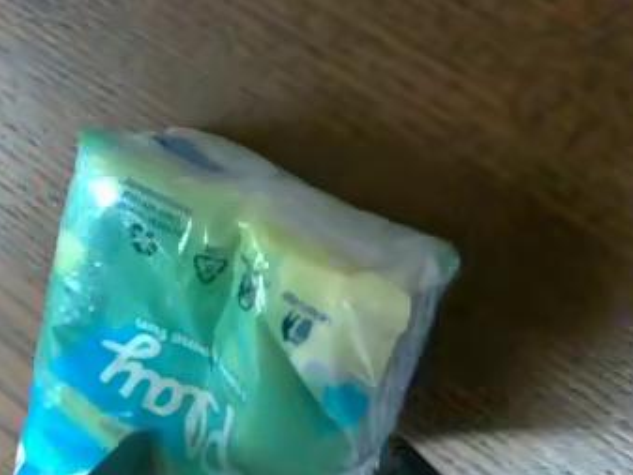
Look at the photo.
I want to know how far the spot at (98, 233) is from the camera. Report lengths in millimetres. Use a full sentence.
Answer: The spot at (98, 233) sits 81 millimetres from the camera.
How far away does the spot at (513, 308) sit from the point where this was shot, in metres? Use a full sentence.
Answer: The spot at (513, 308) is at a depth of 0.097 metres.
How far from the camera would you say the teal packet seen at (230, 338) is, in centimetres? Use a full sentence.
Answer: Along the camera's viewing axis, the teal packet seen at (230, 338) is 7.8 centimetres out.
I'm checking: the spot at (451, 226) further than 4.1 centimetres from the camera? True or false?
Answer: True.
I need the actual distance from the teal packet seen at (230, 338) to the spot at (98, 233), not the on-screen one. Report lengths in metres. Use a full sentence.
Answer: Measured point to point, the teal packet seen at (230, 338) and the spot at (98, 233) are 0.023 metres apart.
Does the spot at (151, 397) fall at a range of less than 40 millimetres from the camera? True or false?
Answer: False.
